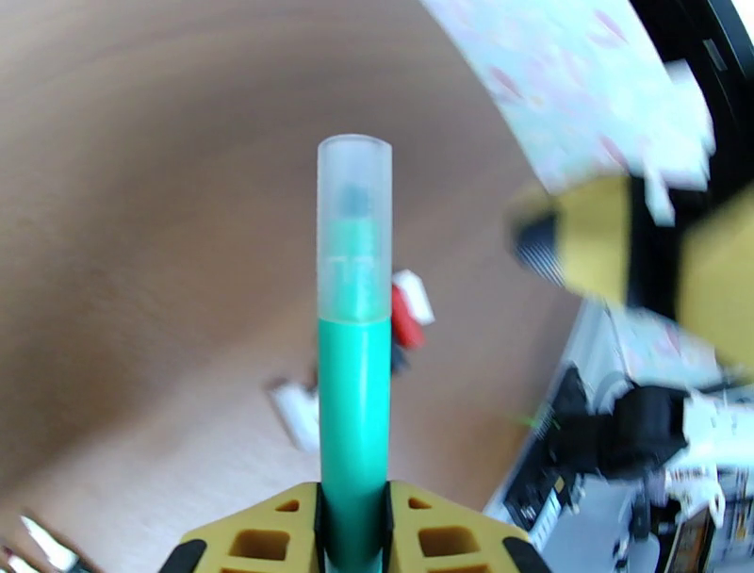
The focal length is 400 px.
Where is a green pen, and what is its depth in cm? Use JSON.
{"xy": [354, 164], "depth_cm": 7.1}
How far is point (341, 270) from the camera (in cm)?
7.3
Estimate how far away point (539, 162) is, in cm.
52.5
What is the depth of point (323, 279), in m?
0.07
